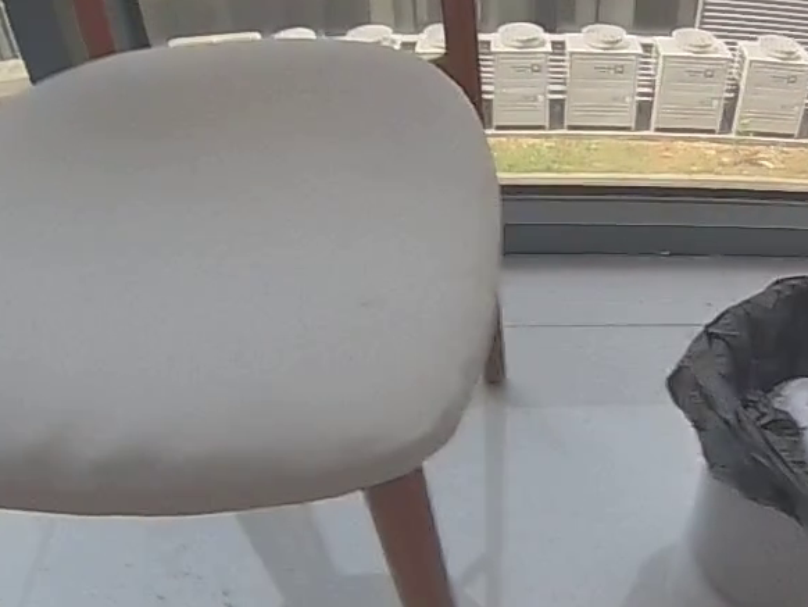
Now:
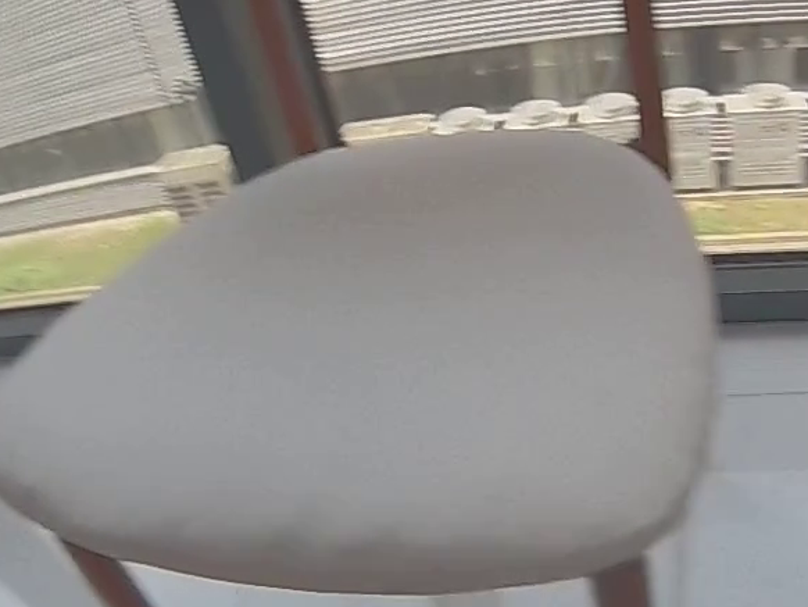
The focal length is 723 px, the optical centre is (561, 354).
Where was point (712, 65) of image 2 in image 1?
[553, 3]
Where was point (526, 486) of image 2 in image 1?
[290, 398]
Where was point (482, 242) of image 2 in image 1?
[272, 151]
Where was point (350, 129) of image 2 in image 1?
[172, 42]
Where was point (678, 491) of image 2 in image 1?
[450, 405]
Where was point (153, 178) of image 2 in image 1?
out of view
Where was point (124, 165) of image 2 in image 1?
out of view
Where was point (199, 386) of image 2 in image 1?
out of view
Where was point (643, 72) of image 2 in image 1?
out of view
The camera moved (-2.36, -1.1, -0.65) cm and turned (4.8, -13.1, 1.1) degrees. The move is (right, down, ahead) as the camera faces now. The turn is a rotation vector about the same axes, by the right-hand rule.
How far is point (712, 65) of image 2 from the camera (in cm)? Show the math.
Same point in image 1: (553, 3)
Lens distortion: too large to triangulate
Estimated depth ~ 85.8 cm
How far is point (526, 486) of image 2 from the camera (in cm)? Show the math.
Same point in image 1: (290, 398)
Lens distortion: too large to triangulate
Estimated depth ~ 26.1 cm
